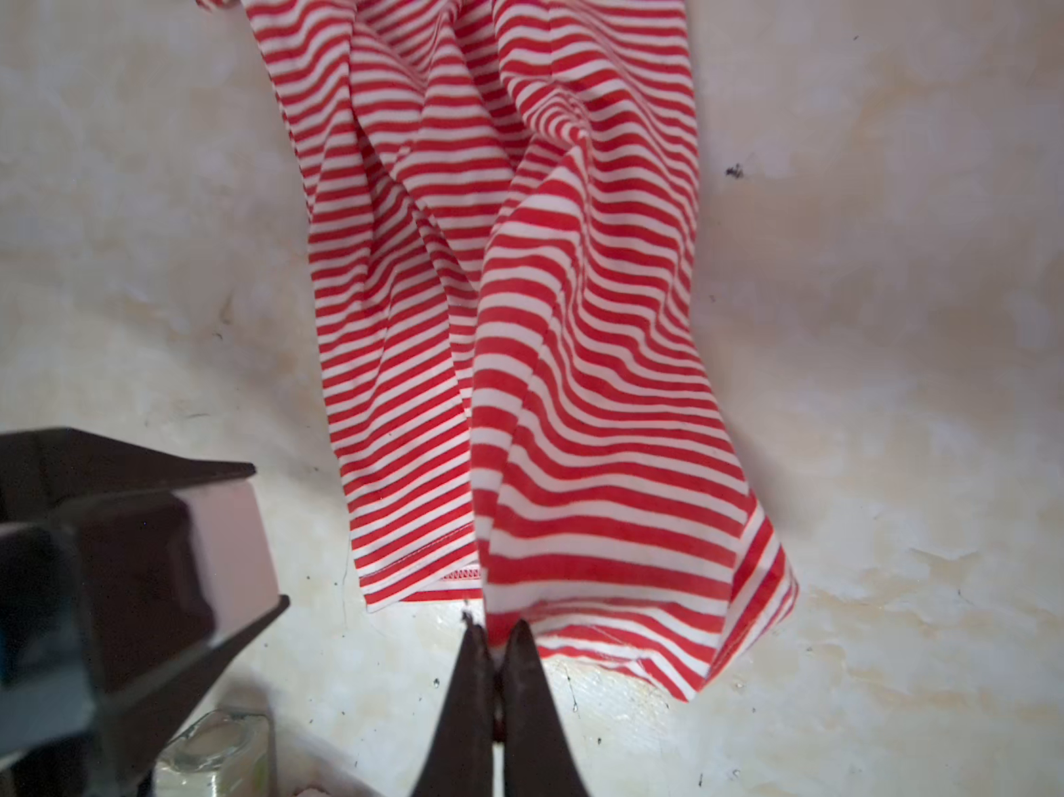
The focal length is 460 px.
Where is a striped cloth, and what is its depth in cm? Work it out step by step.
Position in the image: (490, 125)
Edges: (323, 376), (689, 305)
Apparent size = sqrt((689 - 323)**2 + (376 - 305)**2) = 373 px
Actual size ~ 19.5 cm
Depth = focal length * actual size / apparent size = 460 * 19.5 / 373 = 24.0 cm
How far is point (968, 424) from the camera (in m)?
0.207
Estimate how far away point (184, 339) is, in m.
0.285
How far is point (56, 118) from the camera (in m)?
0.306
